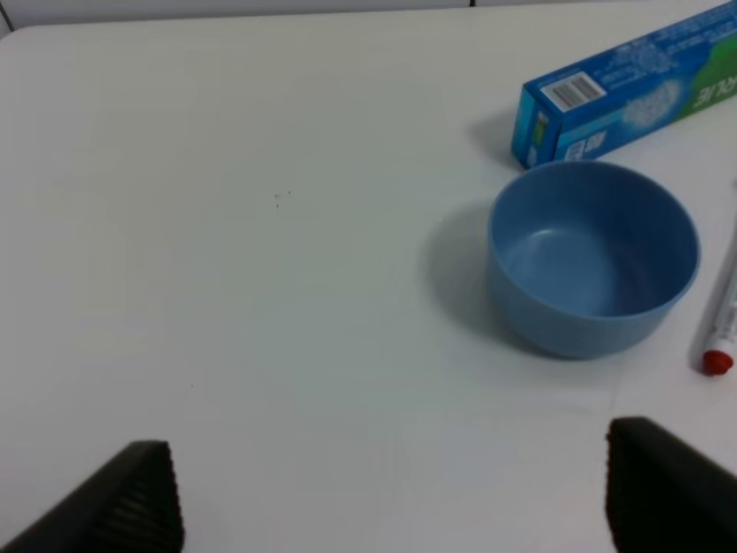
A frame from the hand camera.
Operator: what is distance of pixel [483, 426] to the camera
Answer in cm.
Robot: ~39.3 centimetres
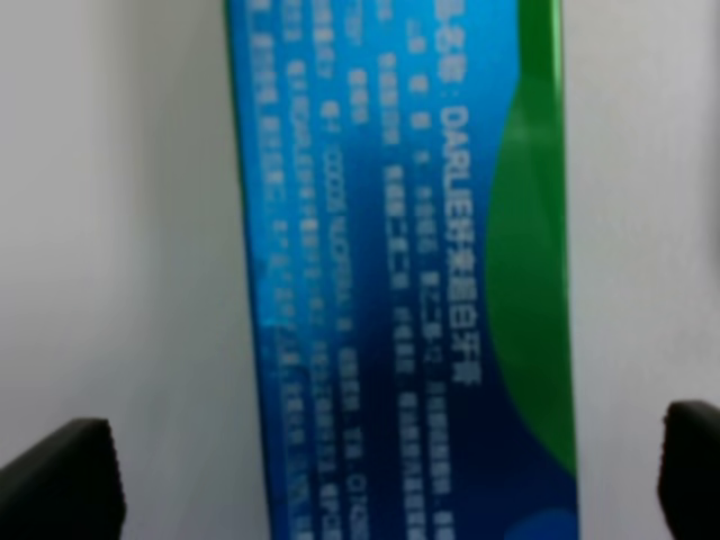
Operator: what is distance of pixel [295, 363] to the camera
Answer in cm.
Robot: ~9.2 centimetres
